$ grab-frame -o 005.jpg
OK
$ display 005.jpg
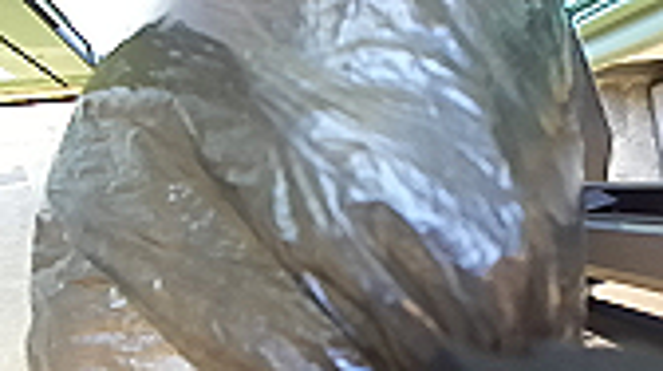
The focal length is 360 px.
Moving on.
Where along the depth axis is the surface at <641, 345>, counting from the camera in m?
0.140m.
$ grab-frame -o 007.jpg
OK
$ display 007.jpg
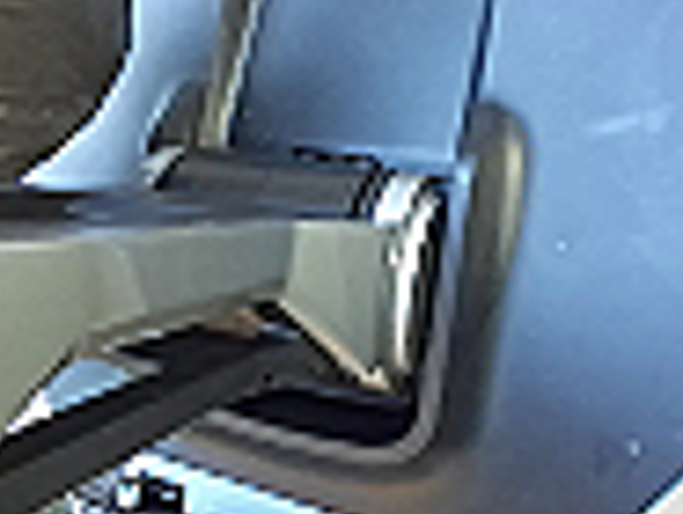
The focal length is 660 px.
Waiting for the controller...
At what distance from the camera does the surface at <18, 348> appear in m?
0.146m.
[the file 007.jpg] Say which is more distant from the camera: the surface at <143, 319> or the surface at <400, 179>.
The surface at <400, 179>.
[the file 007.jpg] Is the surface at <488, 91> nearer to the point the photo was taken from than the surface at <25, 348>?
No.
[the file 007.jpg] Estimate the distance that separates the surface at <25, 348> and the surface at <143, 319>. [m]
0.038m.
